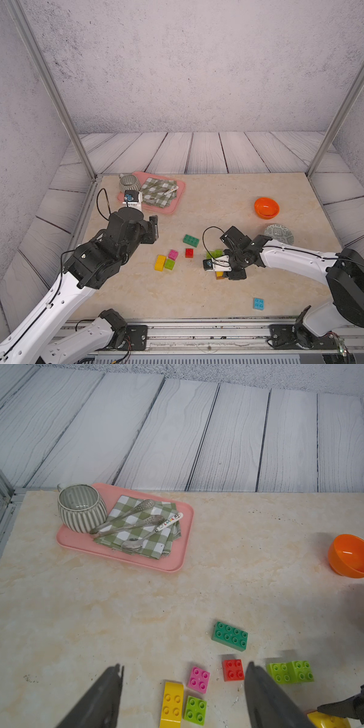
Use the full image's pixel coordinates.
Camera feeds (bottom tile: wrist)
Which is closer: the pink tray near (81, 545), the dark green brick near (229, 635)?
Closer: the dark green brick
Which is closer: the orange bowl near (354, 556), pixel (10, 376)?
Closer: pixel (10, 376)
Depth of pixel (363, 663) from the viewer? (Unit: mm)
It's roughly 397 mm from the lens.
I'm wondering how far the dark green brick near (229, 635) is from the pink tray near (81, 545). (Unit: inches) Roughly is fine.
Estimated: 14 in.
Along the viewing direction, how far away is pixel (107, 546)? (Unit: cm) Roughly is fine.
Its depth is about 47 cm.
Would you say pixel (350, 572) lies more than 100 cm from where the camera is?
No.
